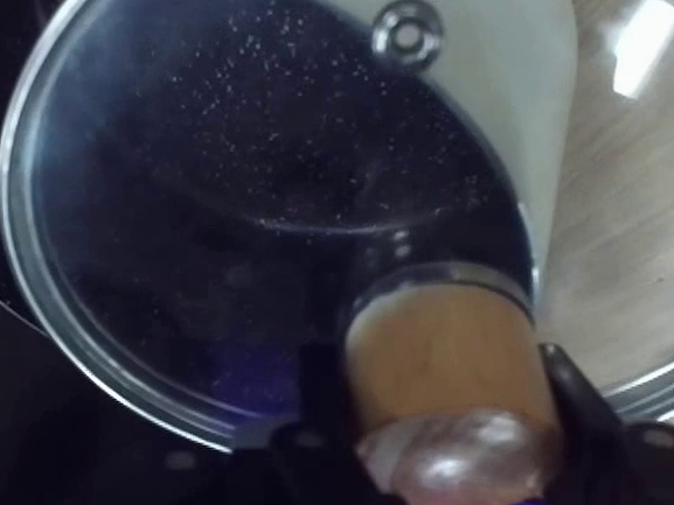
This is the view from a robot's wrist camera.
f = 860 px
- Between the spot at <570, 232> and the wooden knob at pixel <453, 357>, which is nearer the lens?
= wooden knob at pixel <453, 357>
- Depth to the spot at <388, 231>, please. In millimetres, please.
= 174
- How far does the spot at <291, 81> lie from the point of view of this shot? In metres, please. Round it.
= 0.16
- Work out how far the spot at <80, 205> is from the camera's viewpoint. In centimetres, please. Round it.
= 17
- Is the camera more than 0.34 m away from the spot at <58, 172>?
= no
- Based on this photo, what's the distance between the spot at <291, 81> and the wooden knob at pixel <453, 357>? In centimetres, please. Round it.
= 6
